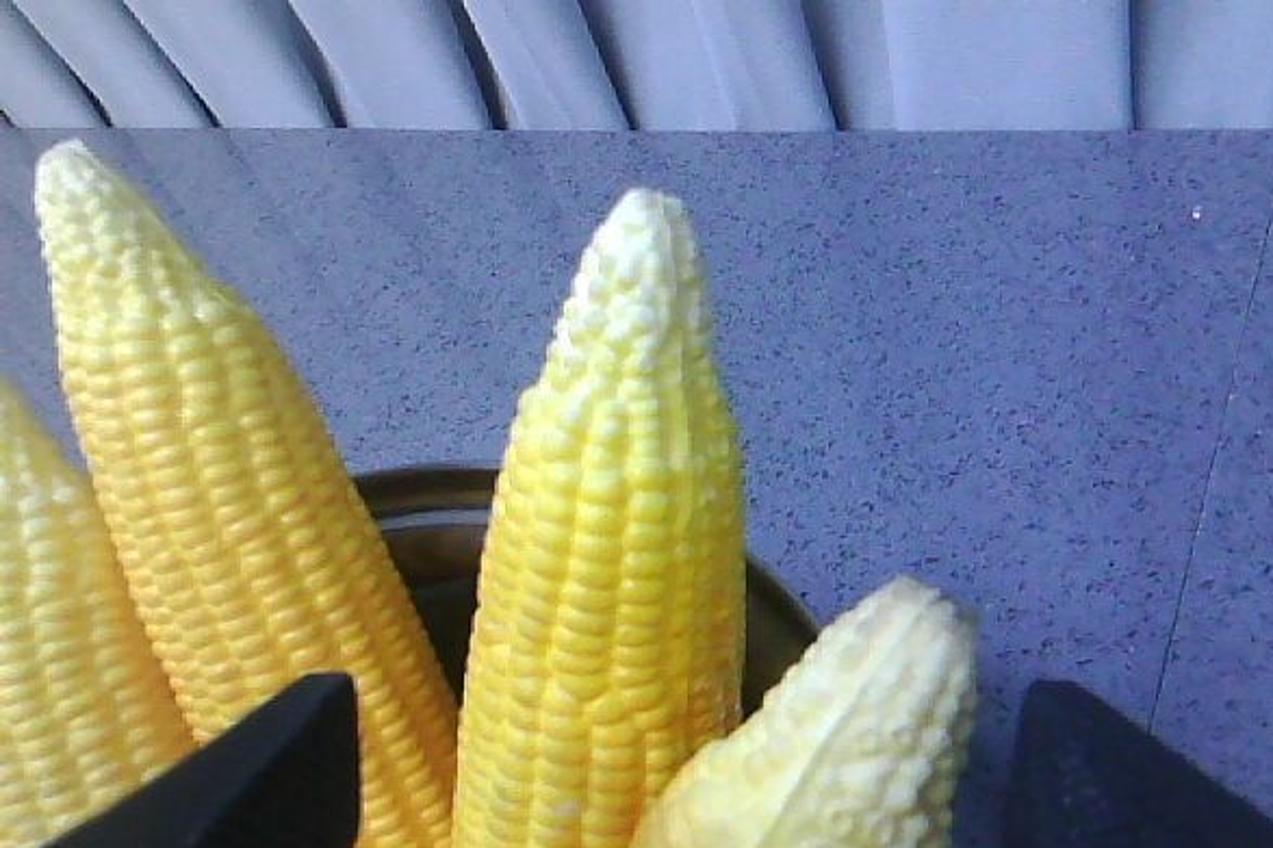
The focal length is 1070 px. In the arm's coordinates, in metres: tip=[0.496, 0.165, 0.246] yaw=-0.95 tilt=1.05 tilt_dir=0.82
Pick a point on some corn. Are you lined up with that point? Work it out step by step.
Corn: pixel (603, 662)
Spot straight below the gripper: (723, 796)
Error right in the picture: about -0.020 m
Error up in the picture: about 0.027 m
Picture right, in the arm's axes = (cos(yaw), sin(yaw)) = (cos(-0.95), sin(-0.95)) = (0.582, -0.813)
Picture up, in the arm's axes = (-sin(yaw), cos(yaw)) = (0.813, 0.582)
Move = error right * picture right + error up * picture up = -0.020 * (0.582, -0.813) + 0.027 * (0.813, 0.582) = (0.010, 0.032) m
New position = tip + move = (0.496, 0.165) + (0.010, 0.032) = (0.506, 0.197) m
Distance to move = sqrt(0.010^2 + 0.032^2) = 0.034 m
Lined up (within 0.02 m)? 0.034 >= 0.02, so no
